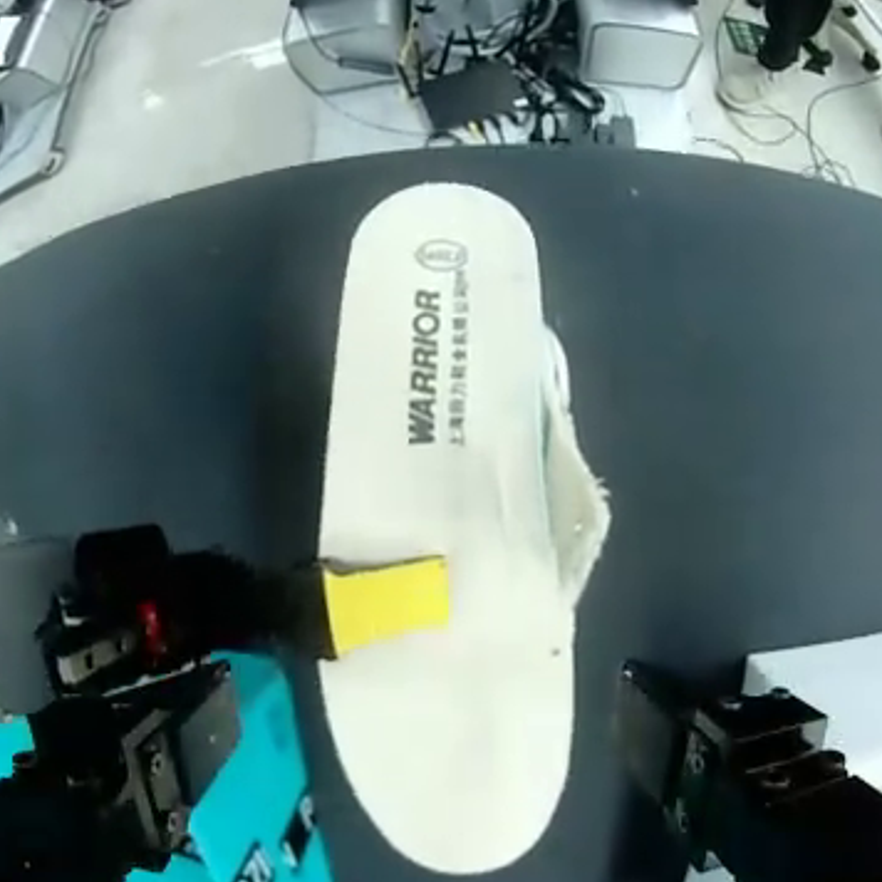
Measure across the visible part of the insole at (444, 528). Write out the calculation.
Real size ≈ 7.1 cm
Opposite edges: (323, 528), (551, 528)
Size in the image = 551 - 323 = 228 px
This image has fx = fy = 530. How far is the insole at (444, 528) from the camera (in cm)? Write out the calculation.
Distance = focal length * real size / size in the image = 530 * 7.1 / 228 = 16.5 cm
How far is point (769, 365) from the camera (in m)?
0.288
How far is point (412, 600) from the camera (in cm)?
15.5
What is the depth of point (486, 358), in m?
0.161
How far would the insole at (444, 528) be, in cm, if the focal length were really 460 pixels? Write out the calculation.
Distance = focal length * real size / size in the image = 460 * 7.1 / 228 = 14.3 cm
